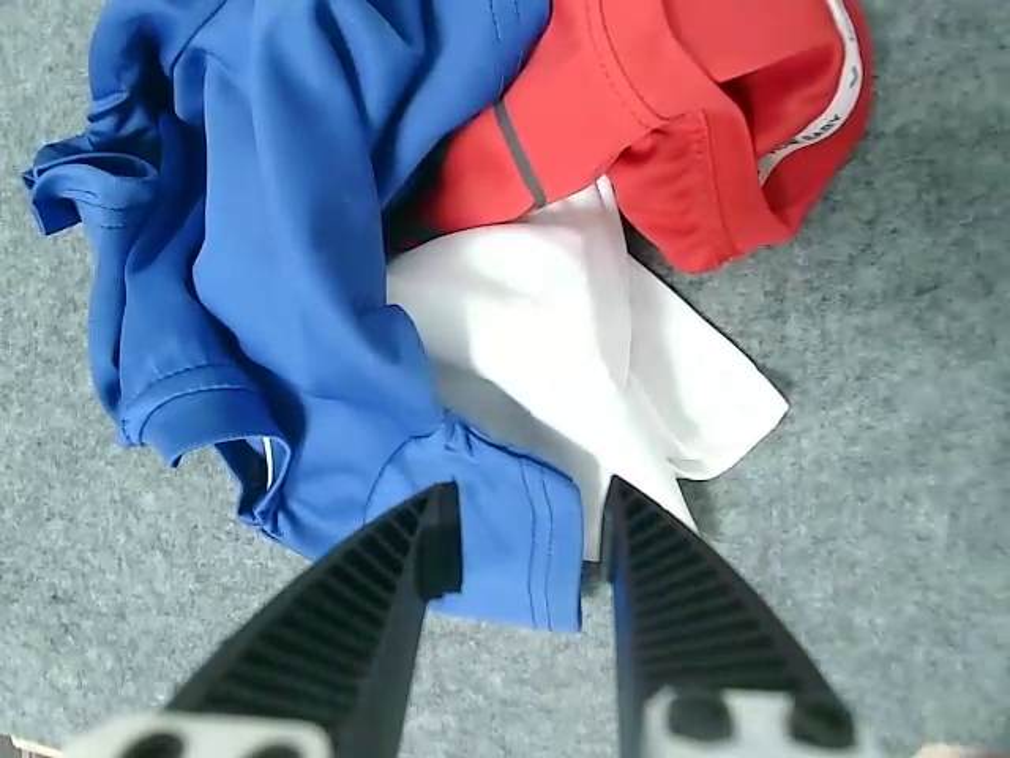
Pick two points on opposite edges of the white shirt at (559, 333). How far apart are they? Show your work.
True size: about 10.9 cm
Opposite edges: (473, 229), (678, 477)
Apparent size = sqrt((678 - 473)^2 + (477 - 229)^2) = 322 px
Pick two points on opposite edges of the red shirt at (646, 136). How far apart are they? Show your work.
True size: about 12.4 cm
Opposite edges: (453, 136), (860, 136)
Apparent size = 860 - 453 = 407 px
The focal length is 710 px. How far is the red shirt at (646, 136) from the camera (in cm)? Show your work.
Depth = focal length * true size / apparent size = 710 * 12.4 / 407 = 21.6 cm
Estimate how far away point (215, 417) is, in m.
0.23
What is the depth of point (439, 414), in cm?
19.4
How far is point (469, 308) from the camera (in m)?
0.21
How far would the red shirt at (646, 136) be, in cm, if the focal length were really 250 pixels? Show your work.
Depth = focal length * true size / apparent size = 250 * 12.4 / 407 = 7.6 cm
